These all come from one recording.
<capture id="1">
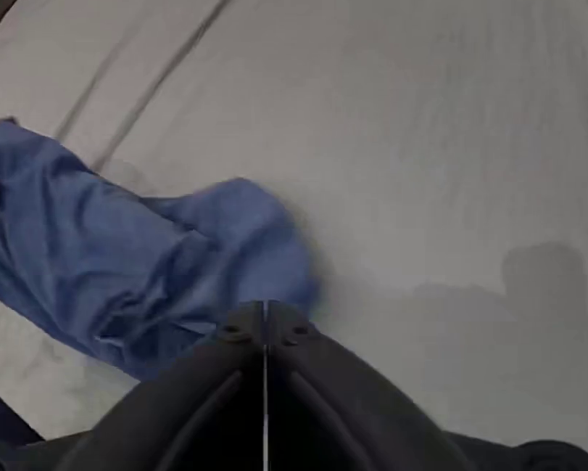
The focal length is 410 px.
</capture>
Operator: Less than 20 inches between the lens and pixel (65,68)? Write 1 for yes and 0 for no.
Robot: 0
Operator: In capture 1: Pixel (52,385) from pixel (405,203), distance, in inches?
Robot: 14.6 inches.
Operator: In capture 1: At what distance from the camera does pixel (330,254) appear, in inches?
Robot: 12.3 inches.
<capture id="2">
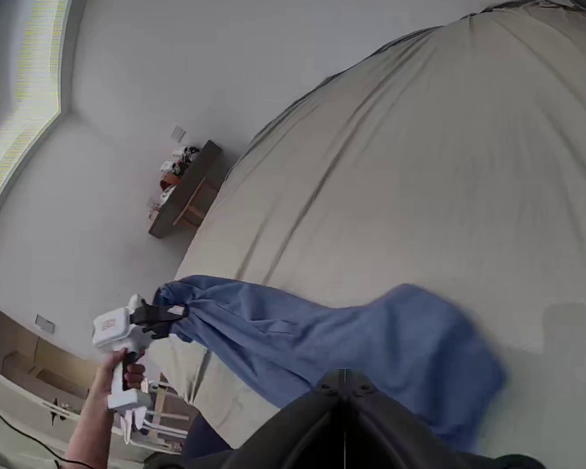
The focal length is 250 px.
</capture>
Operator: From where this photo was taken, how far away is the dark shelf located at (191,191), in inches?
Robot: 69.0 inches.
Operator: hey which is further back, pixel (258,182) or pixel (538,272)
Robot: Pixel (258,182).
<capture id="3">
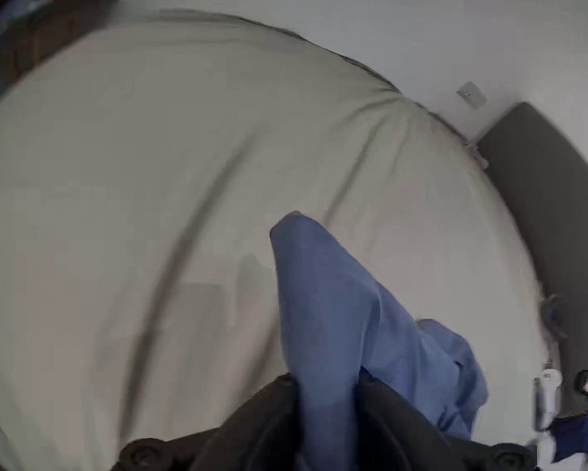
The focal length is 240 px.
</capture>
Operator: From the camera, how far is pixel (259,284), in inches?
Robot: 9.2 inches.
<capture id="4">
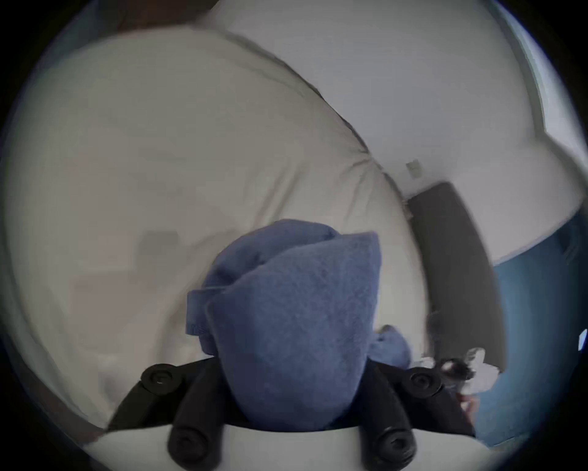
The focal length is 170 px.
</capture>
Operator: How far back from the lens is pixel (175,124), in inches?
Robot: 8.3 inches.
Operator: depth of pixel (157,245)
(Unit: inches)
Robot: 6.1 inches.
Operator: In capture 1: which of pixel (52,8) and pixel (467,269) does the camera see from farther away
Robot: Pixel (52,8).
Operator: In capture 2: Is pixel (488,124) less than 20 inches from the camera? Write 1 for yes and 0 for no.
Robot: 1
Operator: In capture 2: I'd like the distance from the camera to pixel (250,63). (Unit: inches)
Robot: 50.4 inches.
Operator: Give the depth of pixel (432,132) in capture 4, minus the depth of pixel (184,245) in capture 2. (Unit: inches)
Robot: -63.8 inches.
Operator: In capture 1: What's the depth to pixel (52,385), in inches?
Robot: 14.0 inches.
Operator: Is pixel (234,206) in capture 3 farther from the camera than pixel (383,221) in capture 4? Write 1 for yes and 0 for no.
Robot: 0
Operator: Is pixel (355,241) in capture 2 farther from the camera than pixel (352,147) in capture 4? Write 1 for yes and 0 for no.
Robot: 0
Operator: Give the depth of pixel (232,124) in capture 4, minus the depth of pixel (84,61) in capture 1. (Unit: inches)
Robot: -11.3 inches.
